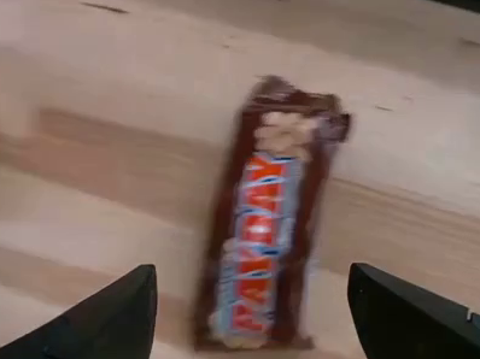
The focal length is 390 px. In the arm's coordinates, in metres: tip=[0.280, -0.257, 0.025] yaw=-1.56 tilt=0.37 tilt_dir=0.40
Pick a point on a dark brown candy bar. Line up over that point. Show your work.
Dark brown candy bar: pixel (294, 122)
Spot straight below the gripper: (260, 272)
Error right in the picture ≈ 0.010 m
Error up in the picture ≈ 0.046 m
Picture right, in the arm's axes = (cos(yaw), sin(yaw)) = (cos(-1.56), sin(-1.56)) = (0.011, -1.000)
Picture up, in the arm's axes = (-sin(yaw), cos(yaw)) = (1.000, 0.011)
Move = error right · picture right + error up · picture up = 0.010 · (0.011, -1.000) + 0.046 · (1.000, 0.011) = (0.046, -0.009) m
Goal = tip + move = (0.280, -0.257) + (0.046, -0.009) = (0.326, -0.266) m
Length of the move = √(0.046² + (-0.009)²) = 0.047 m
Lined up before the move (within 0.02 m)? 0.047 ≥ 0.02, so no
